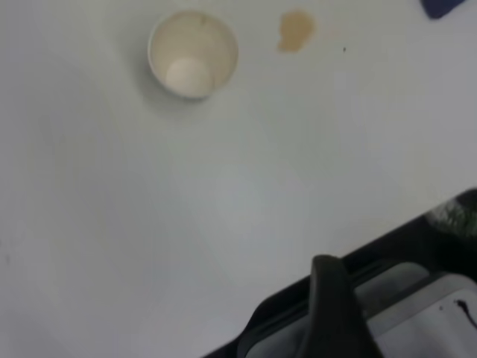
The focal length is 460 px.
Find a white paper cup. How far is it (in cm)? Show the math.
Location: (192, 54)
Opposite edges: (155, 29), (229, 78)
Apparent size = sqrt((229 - 155)^2 + (78 - 29)^2) = 89 px
Physical size ≈ 9.8 cm
Depth = focal length * physical size / apparent size = 460 * 9.8 / 89 = 50.7 cm
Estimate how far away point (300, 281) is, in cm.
57.8
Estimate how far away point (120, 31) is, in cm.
55.2
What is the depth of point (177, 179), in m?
0.557
